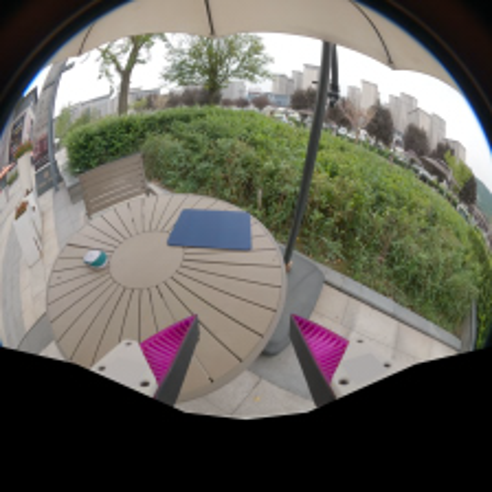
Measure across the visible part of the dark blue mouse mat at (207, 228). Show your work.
Real size ≈ 24.3 cm
Edge pixels: (175, 227), (249, 231)
Size in the image = √((249 − 175)² + (231 − 227)²) = 74 px
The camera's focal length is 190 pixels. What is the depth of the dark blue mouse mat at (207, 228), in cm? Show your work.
Depth = focal length × real size / size in the image = 190 × 24.3 / 74 = 62.4 cm
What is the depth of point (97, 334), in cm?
28.6
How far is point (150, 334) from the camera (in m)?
0.327
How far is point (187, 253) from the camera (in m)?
0.515
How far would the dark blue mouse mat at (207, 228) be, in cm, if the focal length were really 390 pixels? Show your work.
Depth = focal length × real size / size in the image = 390 × 24.3 / 74 = 128.1 cm
